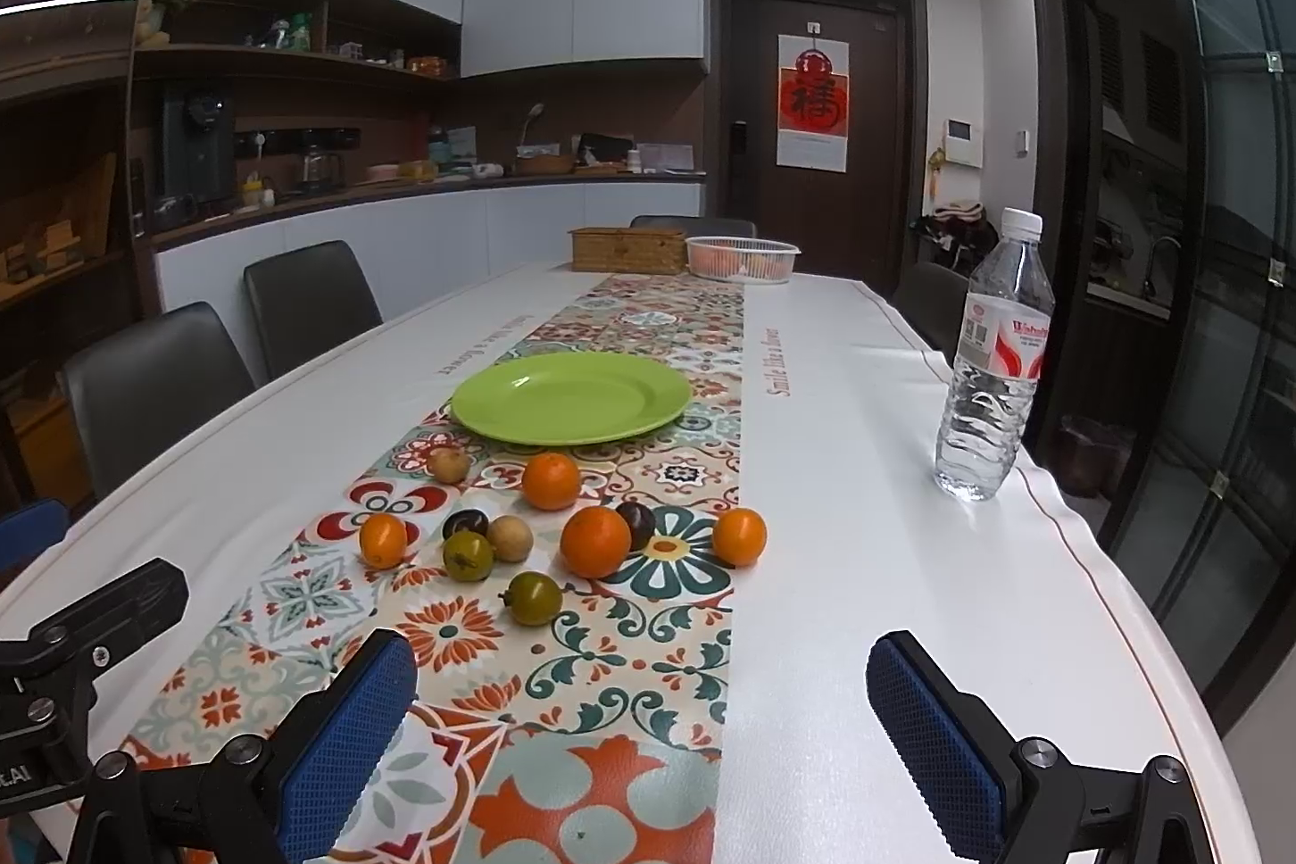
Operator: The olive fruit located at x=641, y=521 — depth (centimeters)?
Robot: 32.1 cm.
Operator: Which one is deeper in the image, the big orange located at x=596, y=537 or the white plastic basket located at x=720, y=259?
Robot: The white plastic basket.
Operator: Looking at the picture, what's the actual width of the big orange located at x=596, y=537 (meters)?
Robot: 0.040 m.
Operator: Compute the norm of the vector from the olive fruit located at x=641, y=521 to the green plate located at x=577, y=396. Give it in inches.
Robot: 9.2 in.
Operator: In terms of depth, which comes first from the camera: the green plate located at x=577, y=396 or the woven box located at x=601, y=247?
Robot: The green plate.
